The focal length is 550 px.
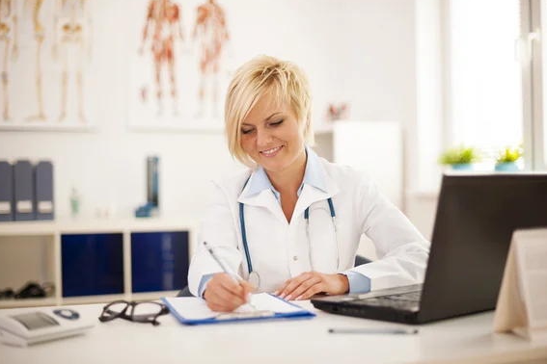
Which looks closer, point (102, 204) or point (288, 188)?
point (288, 188)

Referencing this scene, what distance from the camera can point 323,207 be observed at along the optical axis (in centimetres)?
177

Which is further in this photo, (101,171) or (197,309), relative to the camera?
(101,171)

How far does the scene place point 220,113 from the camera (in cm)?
391

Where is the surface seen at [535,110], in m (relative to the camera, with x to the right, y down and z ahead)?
(1.33, -0.36, 2.77)

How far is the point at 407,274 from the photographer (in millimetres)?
1441

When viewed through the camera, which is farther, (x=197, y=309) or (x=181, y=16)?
(x=181, y=16)

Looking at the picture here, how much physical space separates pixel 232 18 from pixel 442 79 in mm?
1539

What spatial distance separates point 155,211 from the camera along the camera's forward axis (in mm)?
3559

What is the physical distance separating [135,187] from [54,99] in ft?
2.51

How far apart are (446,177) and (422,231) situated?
2.57 meters

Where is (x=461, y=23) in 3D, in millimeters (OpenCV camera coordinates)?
(1235, -1042, 3588)

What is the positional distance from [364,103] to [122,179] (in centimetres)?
182

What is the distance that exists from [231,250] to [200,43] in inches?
99.8

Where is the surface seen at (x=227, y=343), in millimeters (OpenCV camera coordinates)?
(-81, 284, 968)

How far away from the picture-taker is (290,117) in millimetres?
1753

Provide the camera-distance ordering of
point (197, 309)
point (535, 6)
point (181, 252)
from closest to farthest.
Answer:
point (197, 309), point (535, 6), point (181, 252)

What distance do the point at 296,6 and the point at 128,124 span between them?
1554 millimetres

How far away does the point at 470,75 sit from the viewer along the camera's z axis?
355 centimetres

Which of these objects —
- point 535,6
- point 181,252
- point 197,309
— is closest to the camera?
point 197,309

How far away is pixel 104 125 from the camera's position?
3.66 metres

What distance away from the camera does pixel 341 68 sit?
425 centimetres

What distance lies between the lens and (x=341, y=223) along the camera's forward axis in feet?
5.86
